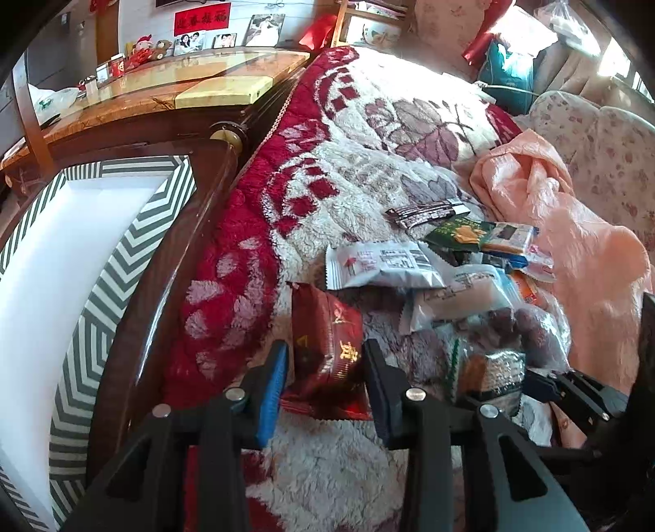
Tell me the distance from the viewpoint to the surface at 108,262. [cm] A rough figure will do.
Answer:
Around 10 centimeters.
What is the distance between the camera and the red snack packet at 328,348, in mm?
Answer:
Around 105 millimeters.
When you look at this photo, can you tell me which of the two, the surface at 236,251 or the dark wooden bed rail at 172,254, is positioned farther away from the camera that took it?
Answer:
The surface at 236,251.
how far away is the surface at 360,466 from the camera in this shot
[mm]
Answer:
Around 115 millimeters.
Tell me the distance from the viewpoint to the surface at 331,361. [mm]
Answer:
Around 103 millimeters.
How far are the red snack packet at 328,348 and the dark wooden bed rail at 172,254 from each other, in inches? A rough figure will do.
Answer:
Around 5 inches.
